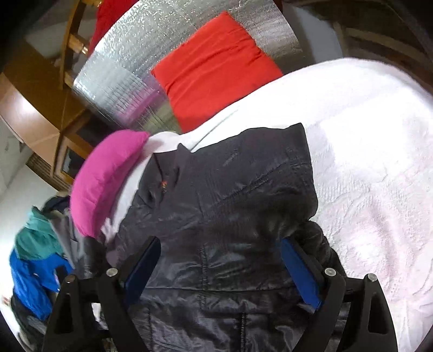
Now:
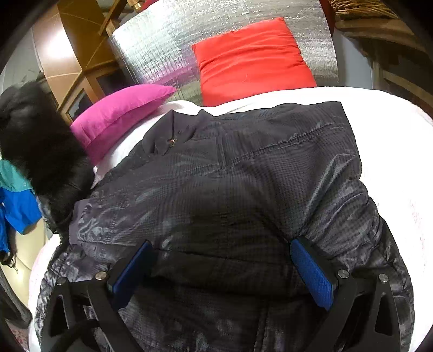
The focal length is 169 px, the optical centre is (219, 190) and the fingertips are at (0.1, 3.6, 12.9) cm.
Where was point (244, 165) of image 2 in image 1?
[222, 212]
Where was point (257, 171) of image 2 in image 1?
[232, 218]
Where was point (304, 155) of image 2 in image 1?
[266, 199]
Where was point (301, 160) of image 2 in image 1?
[265, 204]
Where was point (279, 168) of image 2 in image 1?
[249, 213]
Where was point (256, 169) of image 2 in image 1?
[232, 216]
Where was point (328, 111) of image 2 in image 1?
[285, 143]
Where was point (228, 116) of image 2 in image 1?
[203, 151]
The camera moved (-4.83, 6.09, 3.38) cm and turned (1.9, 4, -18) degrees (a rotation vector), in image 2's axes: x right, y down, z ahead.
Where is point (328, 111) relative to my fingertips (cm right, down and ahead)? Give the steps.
Match in image 1: (285, 143)
Lens distortion: too large to triangulate
Depth ≈ 14.3 cm
Right of the camera ≈ 12.0 cm
Down from the camera ≈ -8.6 cm
From the fingertips = (right, down, depth) - fingertips = (12.0, -8.6, 14.3) - (0.1, 3.6, 12.9) = (11.9, -12.2, 1.4) cm
Between the fingers? no
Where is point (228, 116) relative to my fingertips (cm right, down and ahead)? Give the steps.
Match in image 1: (203, 151)
Lens distortion: too large to triangulate
Depth ≈ 28.0 cm
Right of the camera ≈ 1.6 cm
Down from the camera ≈ -13.1 cm
From the fingertips = (right, down, depth) - fingertips = (1.6, -13.1, 28.0) - (0.1, 3.6, 12.9) = (1.5, -16.7, 15.1) cm
Between the fingers? no
